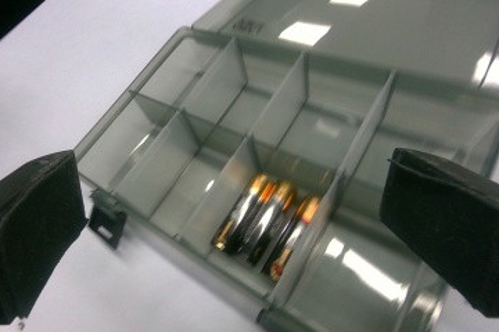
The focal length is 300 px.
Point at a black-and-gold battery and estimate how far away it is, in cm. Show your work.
Pixel: (226, 240)
Endpoints: (222, 249), (266, 176)
Apparent span = √((266 − 222)² + (249 − 176)²) = 85 px
Physical span ≈ 4.8 cm
Depth = focal length × physical span / apparent span = 300 × 4.8 / 85 = 16.9 cm
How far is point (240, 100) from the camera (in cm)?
22.2
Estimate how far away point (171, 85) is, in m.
0.233
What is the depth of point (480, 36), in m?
0.190
